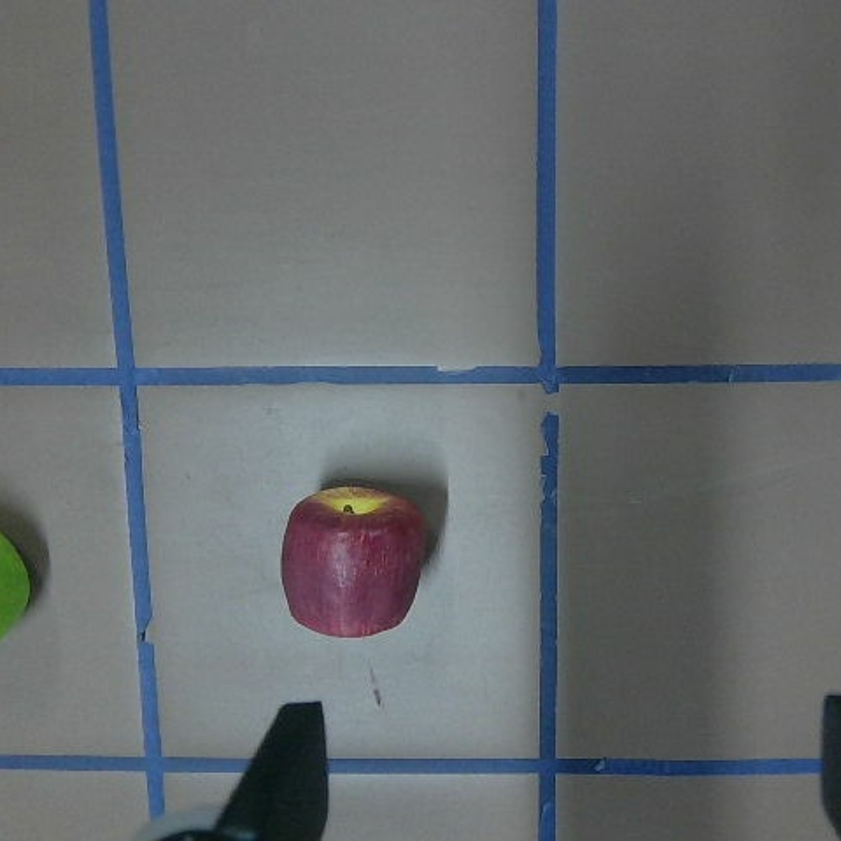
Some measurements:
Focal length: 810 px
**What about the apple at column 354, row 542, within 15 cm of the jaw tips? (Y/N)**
N.

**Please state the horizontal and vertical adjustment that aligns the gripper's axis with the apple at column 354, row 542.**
Left 9.0 cm / down 2.9 cm.

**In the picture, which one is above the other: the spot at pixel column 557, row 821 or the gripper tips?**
The gripper tips.

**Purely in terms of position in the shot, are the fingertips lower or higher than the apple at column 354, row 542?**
Lower.

